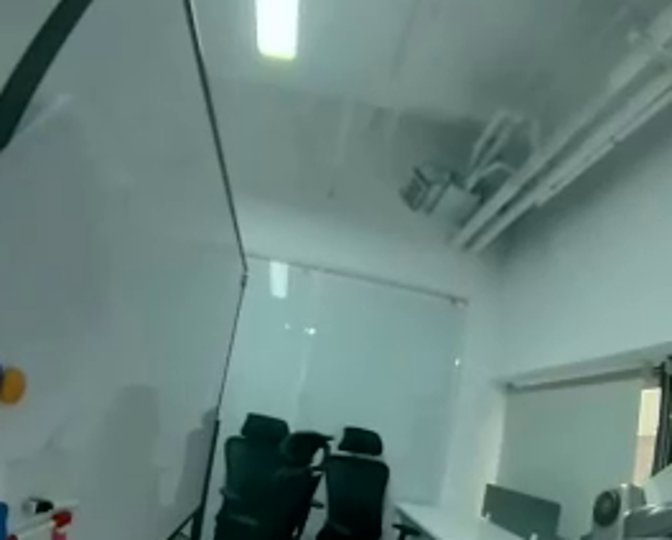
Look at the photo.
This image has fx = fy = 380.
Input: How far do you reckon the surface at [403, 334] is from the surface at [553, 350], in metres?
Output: 1.047 m.
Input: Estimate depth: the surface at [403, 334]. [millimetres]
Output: 2852 mm.
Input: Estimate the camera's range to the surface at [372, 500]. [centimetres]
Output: 224.4 cm.
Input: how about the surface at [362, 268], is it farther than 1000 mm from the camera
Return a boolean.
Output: True
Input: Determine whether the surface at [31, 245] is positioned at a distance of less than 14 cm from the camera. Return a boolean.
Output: False
